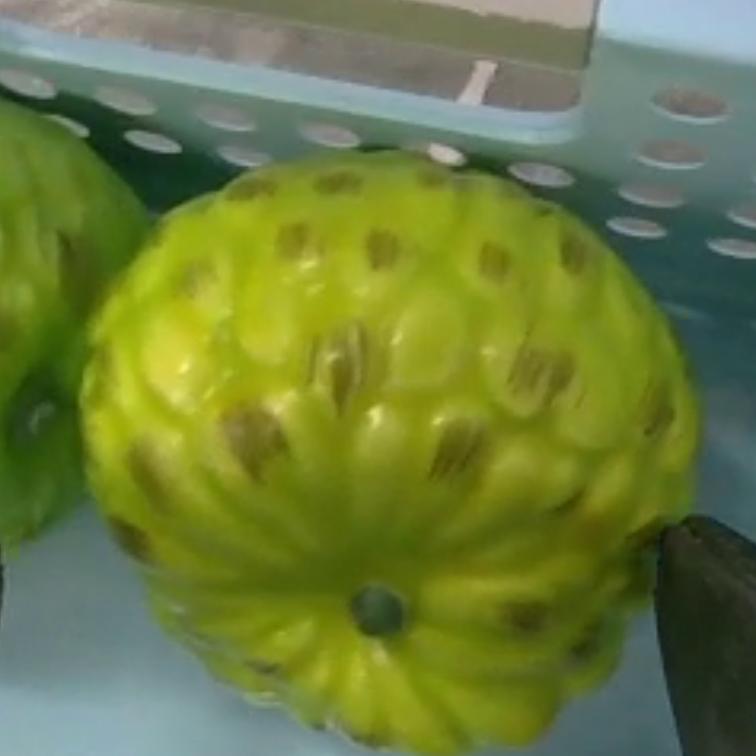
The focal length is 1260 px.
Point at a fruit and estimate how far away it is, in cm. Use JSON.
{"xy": [390, 403], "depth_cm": 13.0}
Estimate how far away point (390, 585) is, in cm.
14.0
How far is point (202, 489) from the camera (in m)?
0.135
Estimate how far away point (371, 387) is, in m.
0.130
